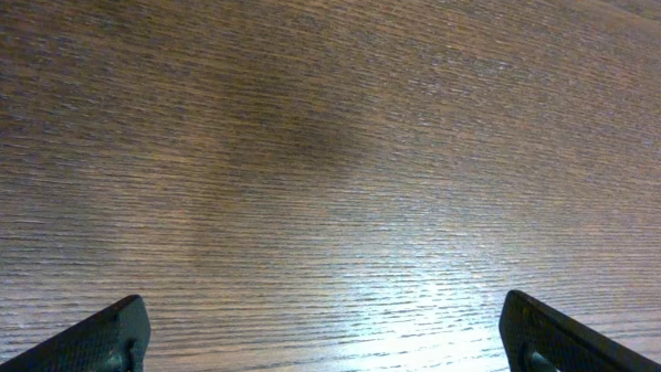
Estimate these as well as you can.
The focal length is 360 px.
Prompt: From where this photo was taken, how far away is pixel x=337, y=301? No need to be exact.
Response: 13 centimeters.

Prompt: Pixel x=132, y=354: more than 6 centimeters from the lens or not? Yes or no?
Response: Yes.

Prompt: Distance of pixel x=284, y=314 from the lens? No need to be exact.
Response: 13 centimeters.

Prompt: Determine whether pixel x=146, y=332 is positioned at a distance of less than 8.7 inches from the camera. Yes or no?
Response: Yes.

